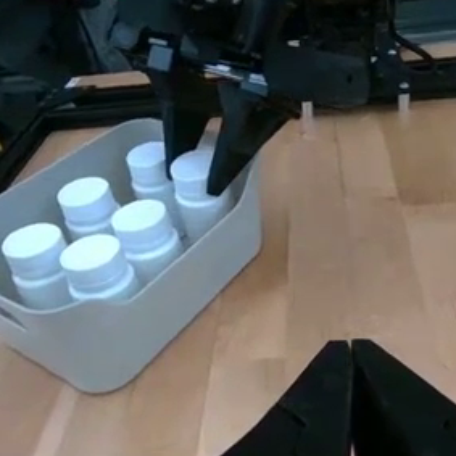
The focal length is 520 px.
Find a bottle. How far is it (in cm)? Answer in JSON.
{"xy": [99, 271], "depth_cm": 29.9}
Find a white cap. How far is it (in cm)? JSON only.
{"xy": [34, 244], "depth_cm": 31.8}
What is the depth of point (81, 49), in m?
2.19
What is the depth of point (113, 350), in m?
0.30
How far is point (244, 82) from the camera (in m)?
0.30
